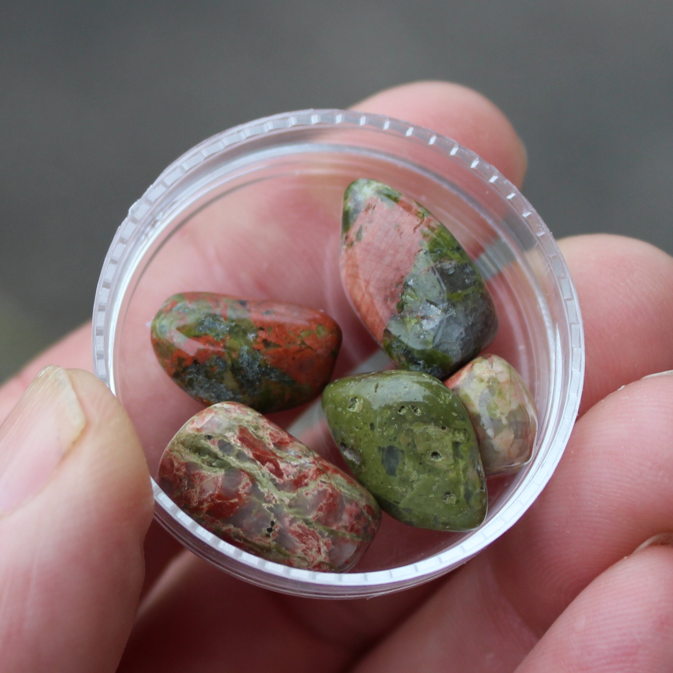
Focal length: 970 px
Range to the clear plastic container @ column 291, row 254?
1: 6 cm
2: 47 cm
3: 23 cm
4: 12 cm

4: 12 cm

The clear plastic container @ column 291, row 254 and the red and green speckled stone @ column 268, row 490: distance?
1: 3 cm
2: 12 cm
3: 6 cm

1: 3 cm

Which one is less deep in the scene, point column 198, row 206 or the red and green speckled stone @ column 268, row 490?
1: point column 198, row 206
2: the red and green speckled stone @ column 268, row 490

2: the red and green speckled stone @ column 268, row 490

